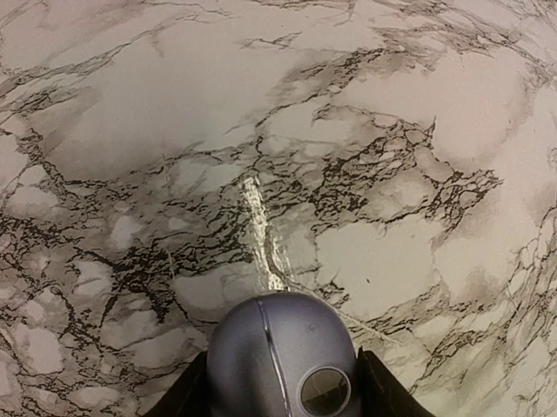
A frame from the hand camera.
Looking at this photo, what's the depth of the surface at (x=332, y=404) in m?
0.074m

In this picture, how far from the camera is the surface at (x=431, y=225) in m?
0.128m

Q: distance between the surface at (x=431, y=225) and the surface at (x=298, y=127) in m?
0.078m

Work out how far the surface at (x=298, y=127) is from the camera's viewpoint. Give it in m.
0.129m

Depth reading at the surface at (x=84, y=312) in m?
0.097m

